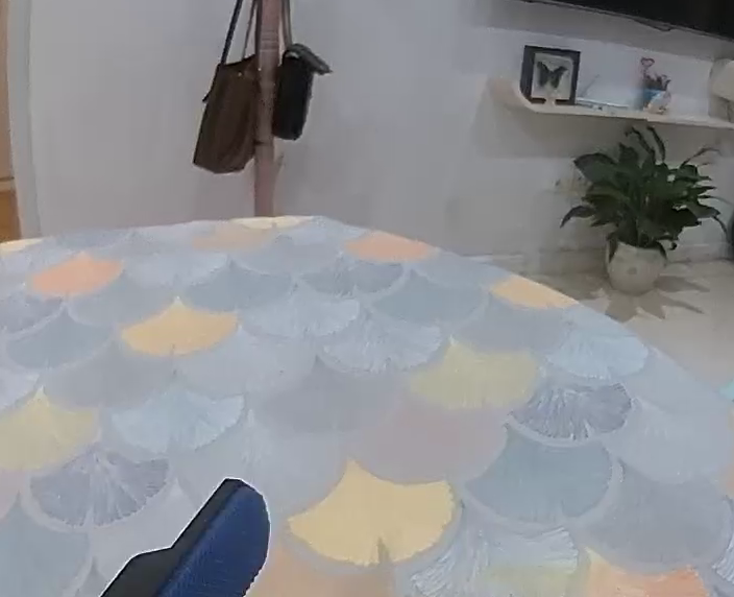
Input: Tell me which of the point at 300,387 and the point at 541,178 sits nearer to the lens.
Output: That would be the point at 300,387.
Input: The point at 703,123 farther than the point at 98,133 by?
Output: About 32.0 cm.
Input: The point at 643,596 or the point at 600,494, which one's closer?
Output: That's the point at 643,596.
Input: the point at 137,340 further than 21 cm from cam
Yes or no?
Output: Yes.
Input: How far is it from the point at 300,387 over to the point at 600,494?
Output: Close to 13.1 cm.
